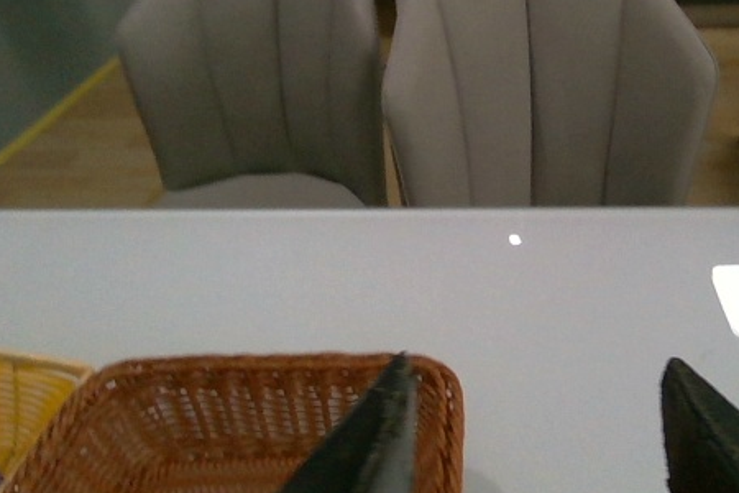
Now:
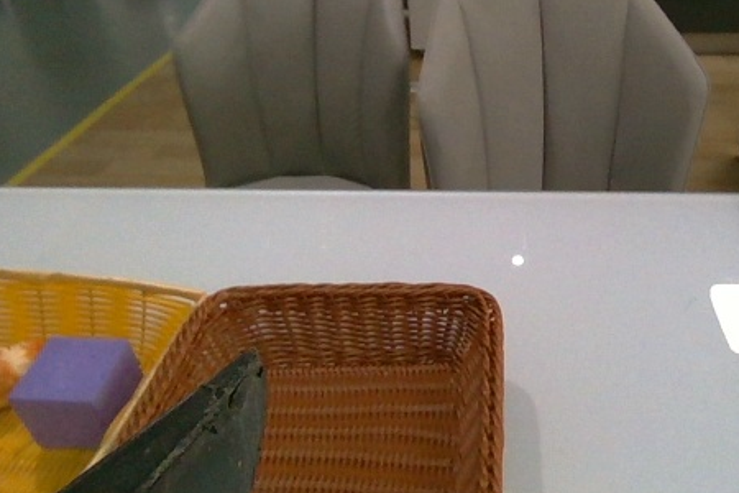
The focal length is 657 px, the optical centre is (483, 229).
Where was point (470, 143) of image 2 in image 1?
[448, 142]
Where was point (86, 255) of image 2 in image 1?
out of view
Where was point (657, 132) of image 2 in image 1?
[660, 126]
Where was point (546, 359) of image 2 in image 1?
[524, 437]
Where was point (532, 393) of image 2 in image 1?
[506, 489]
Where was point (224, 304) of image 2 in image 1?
[112, 384]
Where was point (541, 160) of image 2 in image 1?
[528, 157]
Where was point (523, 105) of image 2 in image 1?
[507, 98]
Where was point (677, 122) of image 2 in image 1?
[682, 115]
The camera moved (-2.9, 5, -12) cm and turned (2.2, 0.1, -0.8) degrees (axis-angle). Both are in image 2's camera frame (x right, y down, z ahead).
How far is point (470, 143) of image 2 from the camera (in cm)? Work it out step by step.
Match in image 1: (448, 142)
Lens distortion: small
With the camera's turn undone = (448, 142) rotated by (-2.2, -0.1, 0.8) degrees = (448, 167)
Parallax in y = 167 − 143 = 24 px
Pixels from centre = 167 − 229 = -62 px
Depth = (focal length × move down − pixels from centre × move ahead) / parallax = (657 × 5 − (-62) × (-12)) / 24 = (3285 − 744) / 24 = 2541 / 24 = 105.9 cm
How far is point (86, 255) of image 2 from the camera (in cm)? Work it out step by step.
Match in image 1: out of view, so can't triangulate
Depth by eye ≈ 72.0 cm
